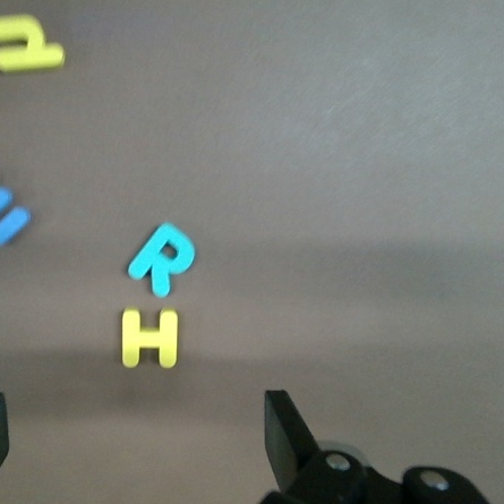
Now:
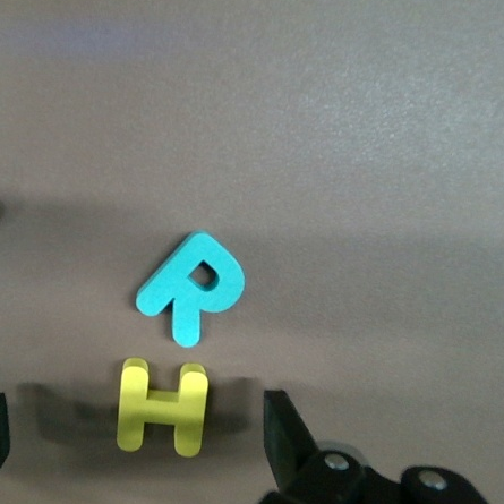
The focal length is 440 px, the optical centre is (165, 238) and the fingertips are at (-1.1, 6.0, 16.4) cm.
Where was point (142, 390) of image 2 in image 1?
[136, 326]
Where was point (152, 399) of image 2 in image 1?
[143, 331]
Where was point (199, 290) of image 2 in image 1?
[167, 260]
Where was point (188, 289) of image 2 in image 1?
[159, 260]
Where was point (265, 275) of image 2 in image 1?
[209, 248]
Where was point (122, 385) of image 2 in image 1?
[123, 324]
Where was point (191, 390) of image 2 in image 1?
[168, 324]
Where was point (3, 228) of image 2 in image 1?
[41, 230]
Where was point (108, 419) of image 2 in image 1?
[115, 348]
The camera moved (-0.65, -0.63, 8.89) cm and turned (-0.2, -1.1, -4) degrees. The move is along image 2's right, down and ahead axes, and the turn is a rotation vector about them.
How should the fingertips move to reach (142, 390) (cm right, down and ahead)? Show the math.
Same point in image 1: (136, 326)
Lens distortion: small
Corrected for the turn = (136, 326) rotated by (0.2, 1.1, 4) degrees = (138, 322)
Shift in y = 322 - 390 = -68 px
Pixels from centre = 322 - 238 = 84 px
Depth = (focal length * move down - pixels from centre * move ahead) / shift = (440 * (-0.63) - 84 * 8.89) / (-68) = (-277.2 - 746.76) / (-68) = -1023.96 / (-68) = 15.1 cm
Right of the camera = (x - centre x) * depth / focal length = (142 - 165) * 15.1 / 440 = -0.8 cm
Down from the camera = (y - centre y) * depth / focal length = (390 - 238) * 15.1 / 440 = 5.2 cm
Offset = (right, down, depth) - fingertips = (-0.8, 5.2, 15.1) - (-1.1, 6.0, 16.4) = (0.3, -0.8, -1.3) cm
Between the fingers? yes
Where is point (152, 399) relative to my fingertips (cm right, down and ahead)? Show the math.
Same point in image 1: (143, 331)
Lens distortion: small
Corrected for the turn = (143, 331) rotated by (0.2, 1.1, 4) degrees = (145, 328)
Shift in y = 328 - 399 = -71 px
Pixels from centre = 328 - 238 = 90 px
Depth = (focal length * move down - pixels from centre * move ahead) / shift = (440 * (-0.63) - 90 * 8.89) / (-71) = (-277.2 - 800.1) / (-71) = -1077.3 / (-71) = 15.2 cm
Right of the camera = (x - centre x) * depth / focal length = (152 - 165) * 15.2 / 440 = -0.4 cm
Down from the camera = (y - centre y) * depth / focal length = (399 - 238) * 15.2 / 440 = 5.6 cm
Offset = (right, down, depth) - fingertips = (-0.4, 5.6, 15.2) - (-1.1, 6.0, 16.4) = (0.7, -0.4, -1.2) cm
Between the fingers? yes
